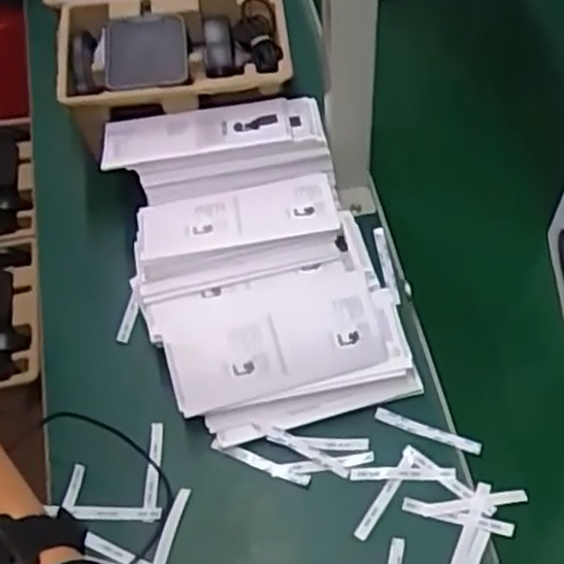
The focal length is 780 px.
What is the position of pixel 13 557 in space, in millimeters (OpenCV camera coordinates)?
(-129, 132, 368)

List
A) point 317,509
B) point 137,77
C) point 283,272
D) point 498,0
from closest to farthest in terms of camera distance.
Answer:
point 317,509
point 283,272
point 137,77
point 498,0

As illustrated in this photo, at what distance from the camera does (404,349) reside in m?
0.678

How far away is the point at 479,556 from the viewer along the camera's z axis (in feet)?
1.973

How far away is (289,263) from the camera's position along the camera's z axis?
0.702 metres

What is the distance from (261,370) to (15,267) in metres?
0.516

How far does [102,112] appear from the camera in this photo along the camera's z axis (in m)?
0.779

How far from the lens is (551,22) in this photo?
95.9cm

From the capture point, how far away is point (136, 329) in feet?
2.391

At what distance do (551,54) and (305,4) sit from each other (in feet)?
1.021

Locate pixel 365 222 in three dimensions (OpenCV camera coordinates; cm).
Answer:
(8.4, -5.9, 78.4)

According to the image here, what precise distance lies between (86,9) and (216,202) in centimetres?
26.4

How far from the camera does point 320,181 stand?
2.399 ft

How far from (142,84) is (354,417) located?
1.243 feet

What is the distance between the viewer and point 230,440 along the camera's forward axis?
664 mm

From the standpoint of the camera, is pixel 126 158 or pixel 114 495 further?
pixel 126 158

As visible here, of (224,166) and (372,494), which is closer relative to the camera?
(372,494)

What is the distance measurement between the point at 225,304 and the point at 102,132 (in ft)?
0.759

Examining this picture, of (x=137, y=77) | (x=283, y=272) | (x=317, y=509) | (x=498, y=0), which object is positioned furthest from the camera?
(x=498, y=0)

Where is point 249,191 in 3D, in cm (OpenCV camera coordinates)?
(-3.1, -8.4, 74.0)

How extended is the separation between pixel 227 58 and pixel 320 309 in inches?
11.77

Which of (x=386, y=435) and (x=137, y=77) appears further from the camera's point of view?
(x=137, y=77)

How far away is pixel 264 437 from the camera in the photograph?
2.168 ft
